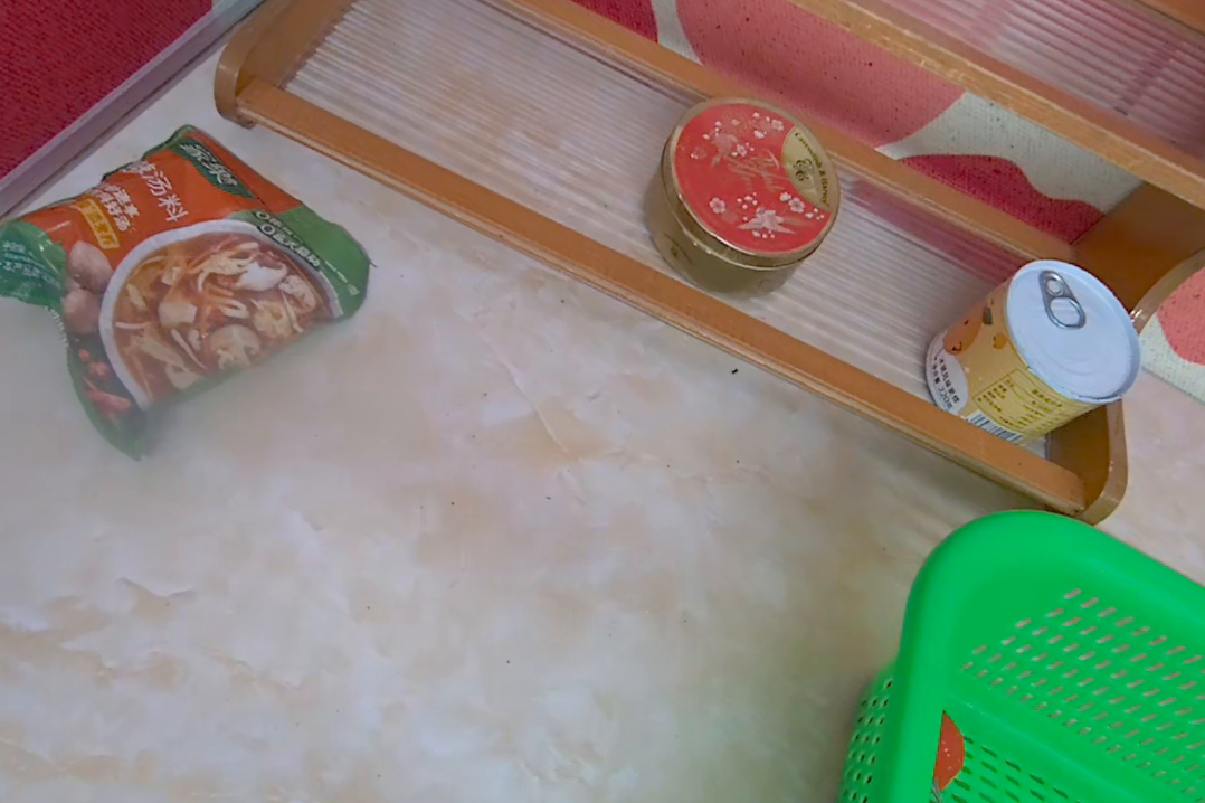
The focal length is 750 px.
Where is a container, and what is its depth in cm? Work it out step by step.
Pixel: (749, 183)
Edge pixels: (664, 150), (818, 246)
Span in pixels = √((818 − 664)² + (246 − 150)²) = 181 px
True span ≈ 9.4 cm
Distance from the camera = focal length × true span / span in pixels = 750 × 9.4 / 181 = 39.0 cm
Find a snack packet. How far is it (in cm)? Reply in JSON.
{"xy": [182, 267], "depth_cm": 32.8}
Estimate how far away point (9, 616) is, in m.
0.273
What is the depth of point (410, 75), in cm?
43.8
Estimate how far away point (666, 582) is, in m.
0.338
